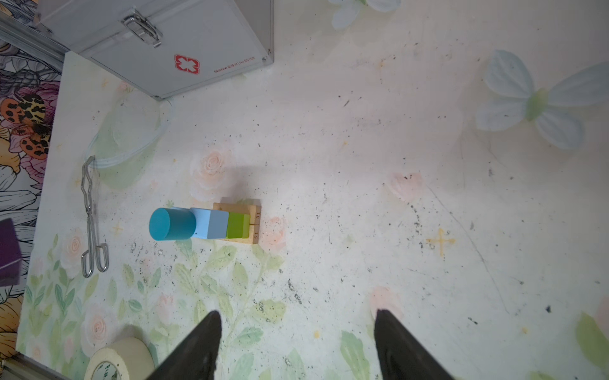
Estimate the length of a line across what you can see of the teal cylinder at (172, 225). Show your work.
Real size: about 2.8 cm
Opposite edges: (172, 208), (172, 239)
Size in the image = 239 - 208 = 31 px
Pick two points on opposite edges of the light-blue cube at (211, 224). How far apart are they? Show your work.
Real size: about 3.3 cm
Opposite edges: (196, 223), (227, 226)
Size in the image = sqrt((227 - 196)^2 + (226 - 223)^2) = 31 px
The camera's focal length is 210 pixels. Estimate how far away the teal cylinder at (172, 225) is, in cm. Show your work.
Depth = focal length * real size / size in the image = 210 * 2.8 / 31 = 19.0 cm
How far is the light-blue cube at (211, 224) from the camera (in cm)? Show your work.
Depth = focal length * real size / size in the image = 210 * 3.3 / 31 = 22.4 cm
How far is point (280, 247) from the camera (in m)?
0.289
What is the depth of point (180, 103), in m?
0.390
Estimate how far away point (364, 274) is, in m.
0.248
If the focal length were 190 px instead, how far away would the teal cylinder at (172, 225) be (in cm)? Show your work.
Depth = focal length * real size / size in the image = 190 * 2.8 / 31 = 17.2 cm
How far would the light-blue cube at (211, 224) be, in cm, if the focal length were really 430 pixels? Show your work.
Depth = focal length * real size / size in the image = 430 * 3.3 / 31 = 45.8 cm
